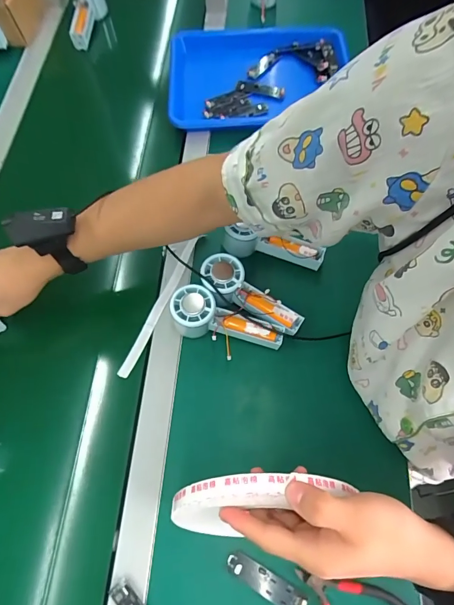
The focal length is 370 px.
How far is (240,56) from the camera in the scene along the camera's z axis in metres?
0.801

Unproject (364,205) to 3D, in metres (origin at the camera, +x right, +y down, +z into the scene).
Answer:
(0.106, -0.073, 0.279)

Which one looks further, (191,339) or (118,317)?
(118,317)

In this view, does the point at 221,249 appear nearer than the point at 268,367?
No

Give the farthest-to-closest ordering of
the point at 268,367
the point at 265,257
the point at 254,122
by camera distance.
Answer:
1. the point at 254,122
2. the point at 265,257
3. the point at 268,367

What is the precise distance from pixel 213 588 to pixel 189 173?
465 millimetres

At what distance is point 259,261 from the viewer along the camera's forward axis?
55.9cm

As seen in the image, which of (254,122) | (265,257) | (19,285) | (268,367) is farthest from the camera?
(254,122)

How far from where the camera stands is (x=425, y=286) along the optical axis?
0.859 feet

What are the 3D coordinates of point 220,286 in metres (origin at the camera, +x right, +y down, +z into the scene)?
(-0.008, -0.019, 0.481)

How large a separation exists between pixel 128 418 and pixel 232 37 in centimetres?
75.4

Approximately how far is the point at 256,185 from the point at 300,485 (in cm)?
26.3

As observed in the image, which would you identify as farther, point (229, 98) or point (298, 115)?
point (229, 98)

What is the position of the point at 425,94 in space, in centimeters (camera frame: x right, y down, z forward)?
(11.8, -12.3, 22.1)

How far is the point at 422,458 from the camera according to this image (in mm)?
409

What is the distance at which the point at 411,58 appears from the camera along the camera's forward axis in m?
0.229

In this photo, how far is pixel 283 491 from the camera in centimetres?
26.3

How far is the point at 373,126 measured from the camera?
0.825ft

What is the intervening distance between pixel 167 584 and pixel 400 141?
1.577 ft

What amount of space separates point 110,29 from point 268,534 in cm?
100.2

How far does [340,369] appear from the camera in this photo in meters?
0.499

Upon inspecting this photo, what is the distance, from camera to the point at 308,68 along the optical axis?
0.742 m

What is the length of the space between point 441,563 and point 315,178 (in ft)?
1.020
